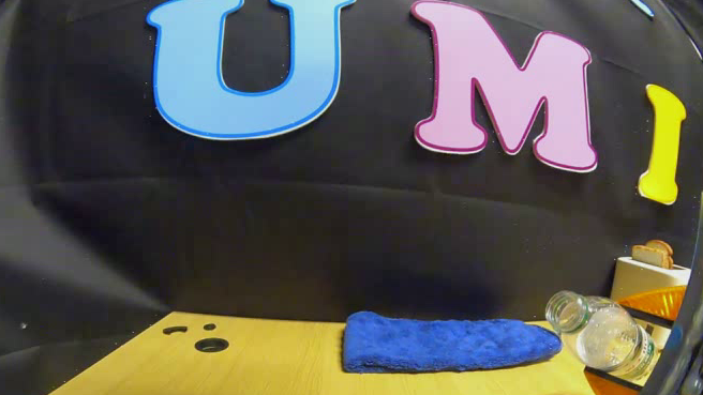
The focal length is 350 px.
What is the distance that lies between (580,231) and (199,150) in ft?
2.204

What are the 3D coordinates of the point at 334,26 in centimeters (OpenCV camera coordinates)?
(-1.2, -30.2, 46.2)

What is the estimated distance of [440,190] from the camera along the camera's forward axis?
513 mm

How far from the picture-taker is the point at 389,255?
533 millimetres

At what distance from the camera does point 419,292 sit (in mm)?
548

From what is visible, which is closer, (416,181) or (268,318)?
(416,181)

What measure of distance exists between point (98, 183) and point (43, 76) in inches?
11.70

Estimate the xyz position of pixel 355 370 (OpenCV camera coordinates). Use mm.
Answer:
(12, 261, 401)

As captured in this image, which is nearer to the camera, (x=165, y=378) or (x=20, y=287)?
(x=165, y=378)

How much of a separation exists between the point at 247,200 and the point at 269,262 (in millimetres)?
125

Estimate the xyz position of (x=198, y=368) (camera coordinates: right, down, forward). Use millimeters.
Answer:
(-199, 253, 361)

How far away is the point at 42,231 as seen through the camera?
1.410ft

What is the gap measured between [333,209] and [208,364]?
317 millimetres

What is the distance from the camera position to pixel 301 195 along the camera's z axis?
0.504 metres

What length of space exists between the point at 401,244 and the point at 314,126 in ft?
0.795

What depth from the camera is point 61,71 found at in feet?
1.344

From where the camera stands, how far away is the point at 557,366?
391 mm

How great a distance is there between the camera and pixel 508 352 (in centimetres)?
41.8

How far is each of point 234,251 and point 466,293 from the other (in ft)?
1.335

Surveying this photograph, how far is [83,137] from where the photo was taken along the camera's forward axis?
1.425 ft

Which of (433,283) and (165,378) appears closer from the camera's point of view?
(165,378)
